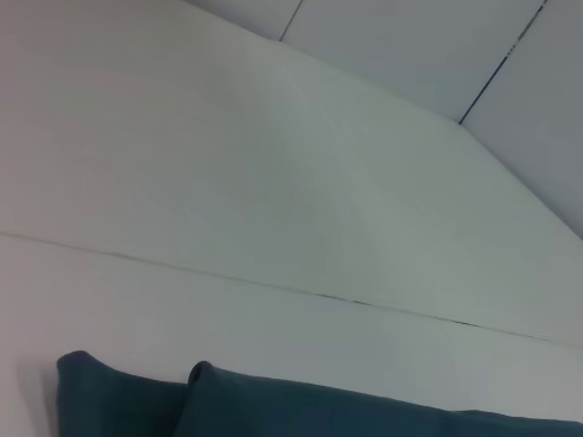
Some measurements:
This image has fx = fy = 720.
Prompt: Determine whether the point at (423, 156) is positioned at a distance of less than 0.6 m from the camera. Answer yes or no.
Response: no

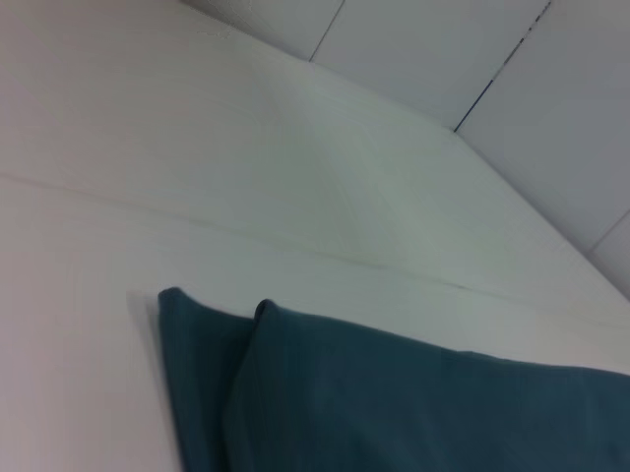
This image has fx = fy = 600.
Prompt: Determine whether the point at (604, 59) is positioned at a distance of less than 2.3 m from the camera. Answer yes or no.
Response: yes

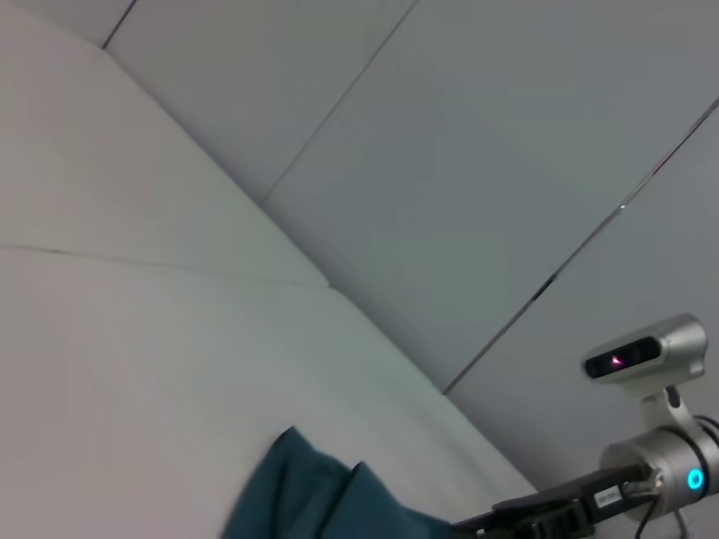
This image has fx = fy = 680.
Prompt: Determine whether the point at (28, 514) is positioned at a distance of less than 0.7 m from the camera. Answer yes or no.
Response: yes

